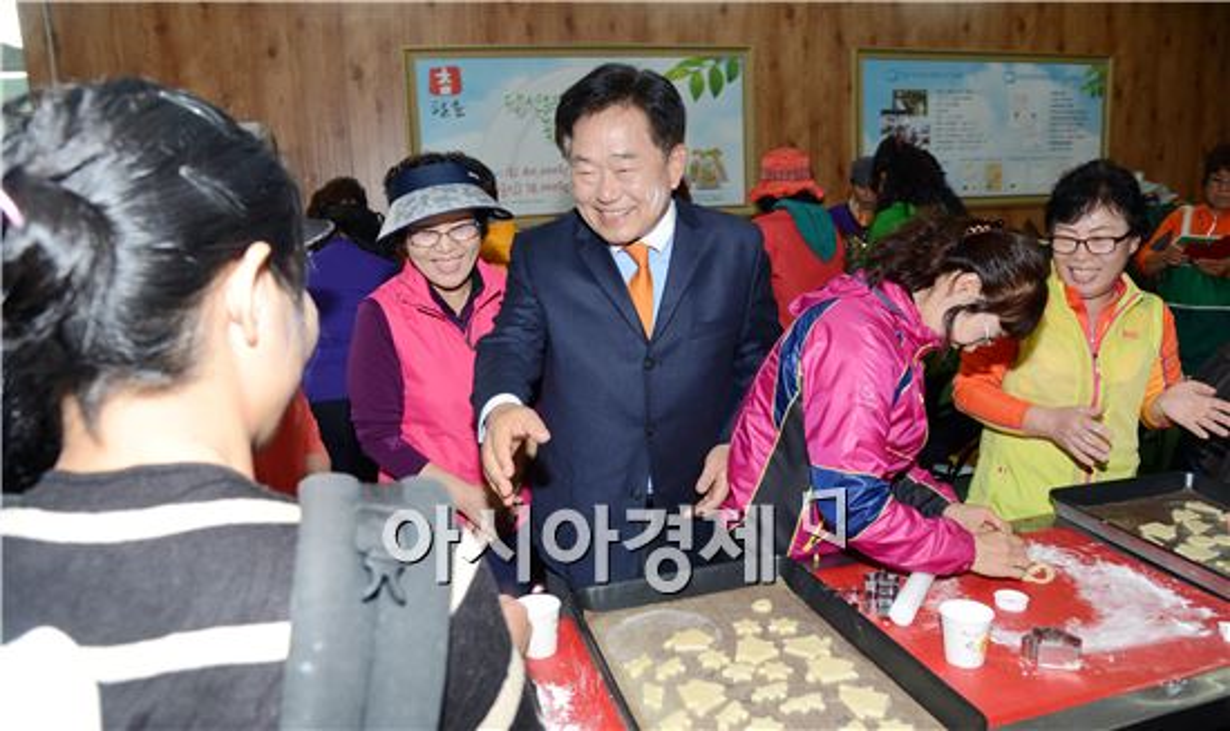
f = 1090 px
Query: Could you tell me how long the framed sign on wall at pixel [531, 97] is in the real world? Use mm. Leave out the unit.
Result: 1198
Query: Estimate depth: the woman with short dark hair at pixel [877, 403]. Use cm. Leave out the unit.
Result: 160.1
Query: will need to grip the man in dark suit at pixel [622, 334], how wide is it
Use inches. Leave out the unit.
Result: 18.6
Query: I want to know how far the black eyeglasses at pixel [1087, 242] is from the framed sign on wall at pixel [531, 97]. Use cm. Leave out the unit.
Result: 224.0
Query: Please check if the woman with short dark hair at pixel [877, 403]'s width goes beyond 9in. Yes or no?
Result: Yes.
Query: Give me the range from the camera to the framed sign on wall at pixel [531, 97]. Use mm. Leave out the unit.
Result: 3806
